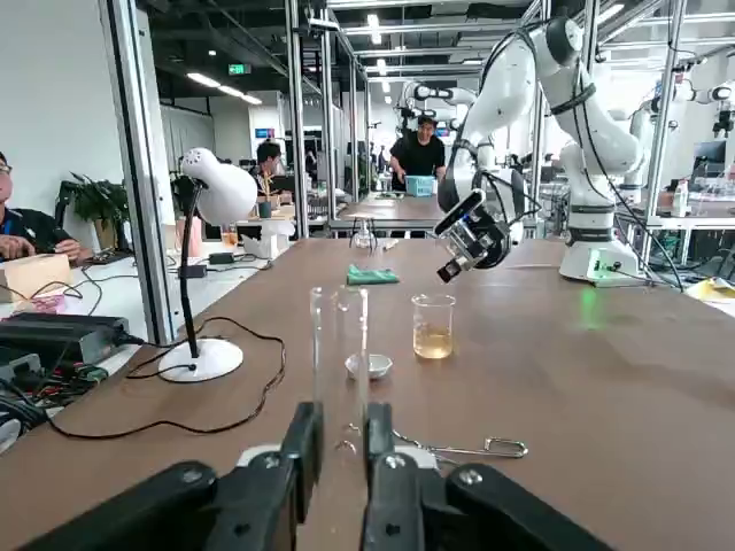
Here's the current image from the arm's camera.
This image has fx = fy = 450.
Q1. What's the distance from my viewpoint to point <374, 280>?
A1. 127.3 centimeters

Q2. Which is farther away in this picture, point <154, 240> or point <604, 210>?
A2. point <604, 210>

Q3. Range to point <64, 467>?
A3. 51.0 centimeters

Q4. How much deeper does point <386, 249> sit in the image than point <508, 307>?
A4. 71.6 centimeters

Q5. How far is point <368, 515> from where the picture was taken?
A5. 8.2 centimeters

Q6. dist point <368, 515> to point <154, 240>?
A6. 84.2 centimeters

